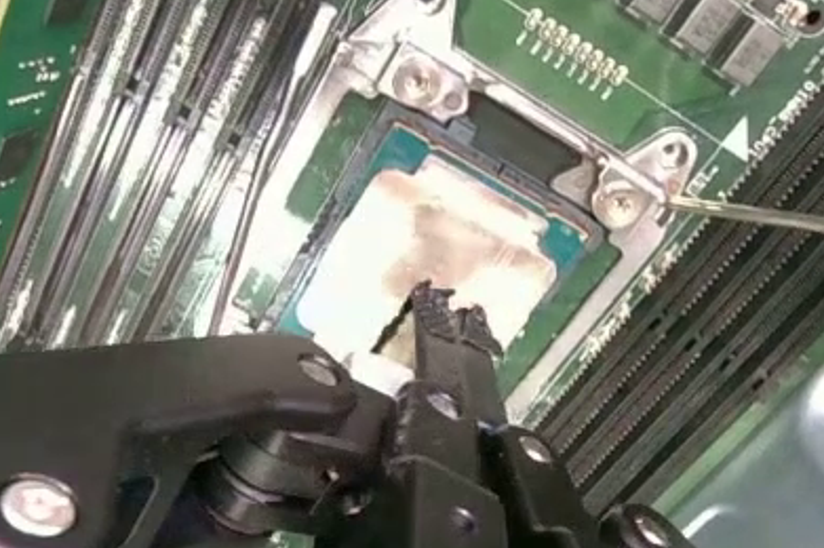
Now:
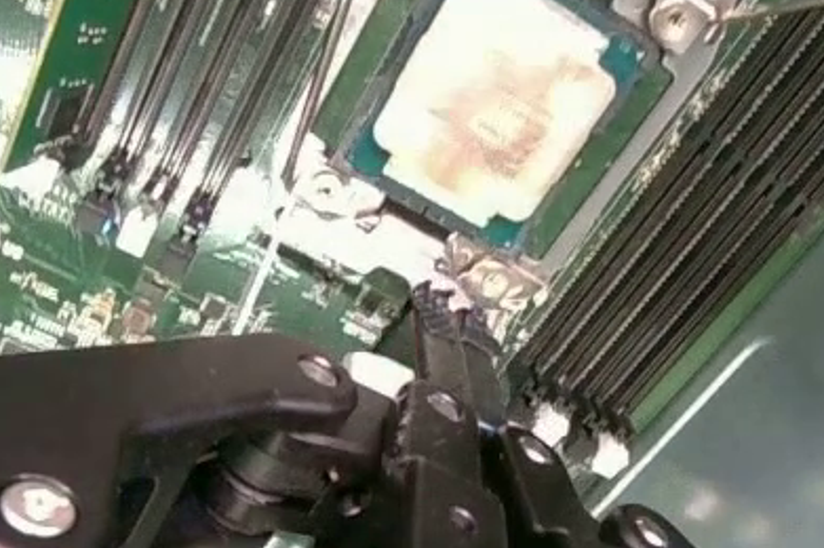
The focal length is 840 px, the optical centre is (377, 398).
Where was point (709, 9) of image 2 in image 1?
[656, 191]
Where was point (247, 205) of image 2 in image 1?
hidden
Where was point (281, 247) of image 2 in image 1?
hidden
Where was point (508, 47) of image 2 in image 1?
[439, 231]
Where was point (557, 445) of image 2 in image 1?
out of view
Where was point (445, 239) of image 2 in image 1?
hidden
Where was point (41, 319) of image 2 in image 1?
out of view
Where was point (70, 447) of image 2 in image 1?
on the gripper
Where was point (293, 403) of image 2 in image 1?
on the gripper
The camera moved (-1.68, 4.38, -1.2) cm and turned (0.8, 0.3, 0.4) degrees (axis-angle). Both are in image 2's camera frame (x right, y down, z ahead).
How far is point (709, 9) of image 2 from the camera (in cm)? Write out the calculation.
In image 1: (656, 191)
Lens distortion: small
Without the rotation = (656, 191) rotated by (-0.8, -0.3, -0.4) degrees = (649, 202)
Parallax in y = 202 - 9 = 193 px
Pixels from centre = 202 - 398 = -196 px
Depth = (focal length * move down - pixels from centre * move ahead) / parallax = (840 * 4.38 - (-196) * (-1.2)) / 193 = (3679.2 - 235.2) / 193 = 3444 / 193 = 17.8 cm
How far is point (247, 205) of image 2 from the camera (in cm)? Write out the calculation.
In image 1: hidden, so can't triangulate
Depth by eye: about 20.2 cm
